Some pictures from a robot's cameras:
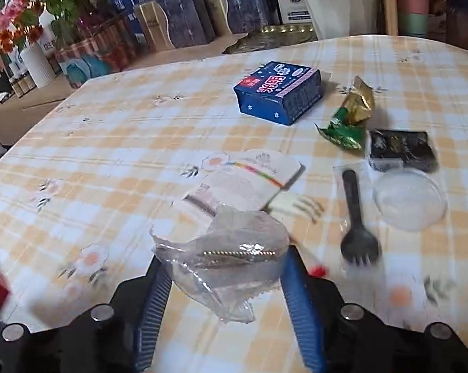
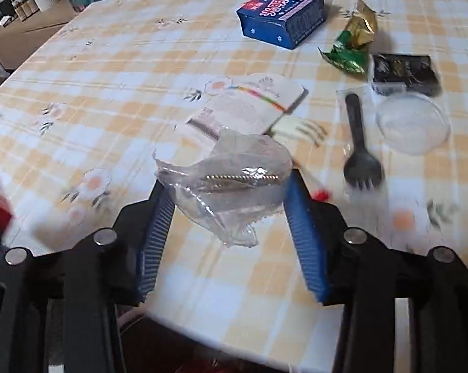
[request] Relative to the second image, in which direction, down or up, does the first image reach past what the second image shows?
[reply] up
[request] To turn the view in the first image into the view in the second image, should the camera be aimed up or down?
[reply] down
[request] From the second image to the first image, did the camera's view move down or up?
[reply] up
